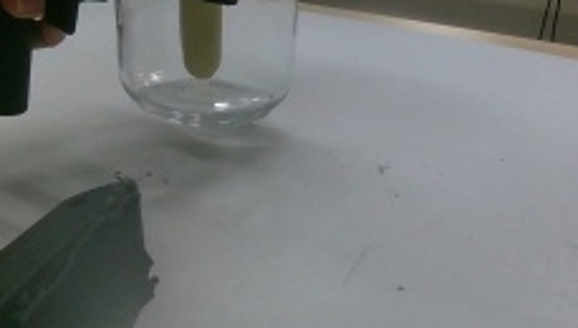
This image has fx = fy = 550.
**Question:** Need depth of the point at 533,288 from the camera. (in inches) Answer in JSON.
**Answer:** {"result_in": 7.6}

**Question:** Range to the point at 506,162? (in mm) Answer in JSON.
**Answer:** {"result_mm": 272}

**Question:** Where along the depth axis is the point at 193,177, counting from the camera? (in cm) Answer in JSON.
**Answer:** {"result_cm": 27.8}

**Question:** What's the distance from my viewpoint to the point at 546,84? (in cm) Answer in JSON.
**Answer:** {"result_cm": 35.8}

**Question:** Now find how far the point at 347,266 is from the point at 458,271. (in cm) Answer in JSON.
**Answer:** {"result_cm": 4.3}

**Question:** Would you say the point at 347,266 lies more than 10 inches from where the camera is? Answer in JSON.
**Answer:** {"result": false}

